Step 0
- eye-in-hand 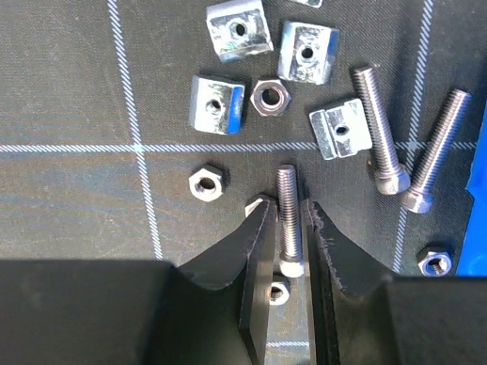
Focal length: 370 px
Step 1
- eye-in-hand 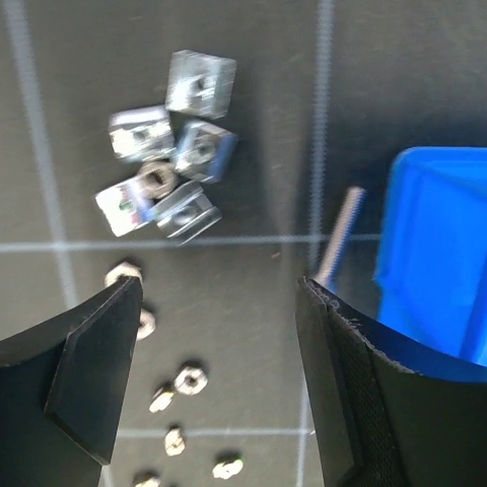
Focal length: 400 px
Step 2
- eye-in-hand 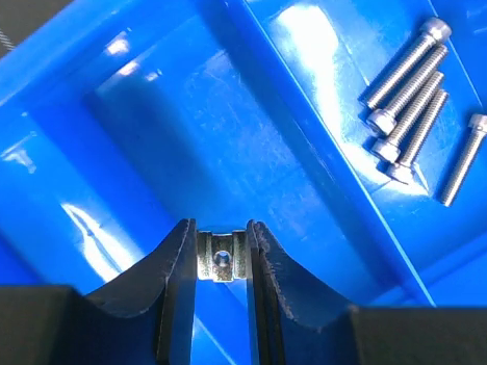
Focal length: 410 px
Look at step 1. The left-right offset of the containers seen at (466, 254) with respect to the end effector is 6.8 cm right.
